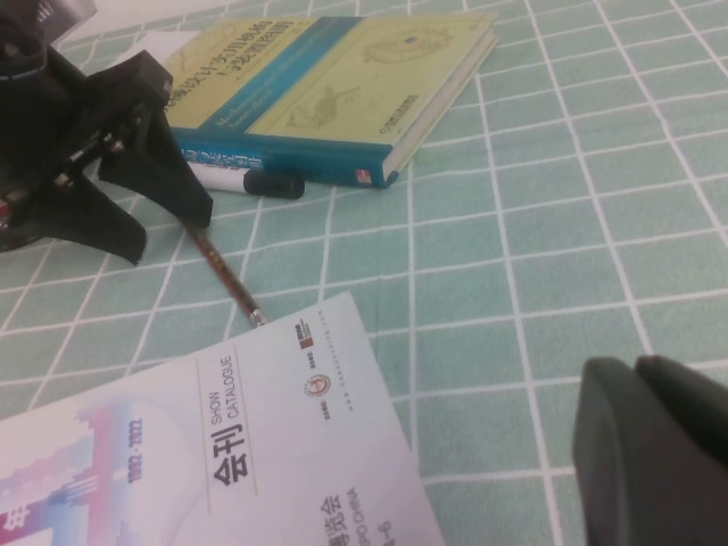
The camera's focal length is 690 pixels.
pen pixel ... column 229, row 279
range to the black cap ... 0.419 m
nearest pick (pixel column 325, row 378, pixel column 374, row 72) ... pixel column 325, row 378
pixel column 149, row 61 depth from viewpoint ... 0.355 m
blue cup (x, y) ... not in this picture
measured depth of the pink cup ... not found
